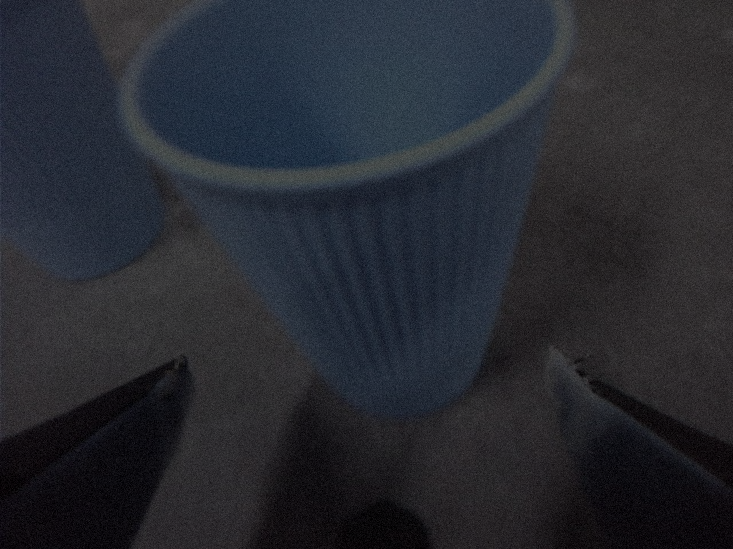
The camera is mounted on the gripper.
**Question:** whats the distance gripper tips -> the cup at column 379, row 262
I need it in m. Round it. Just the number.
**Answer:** 0.05

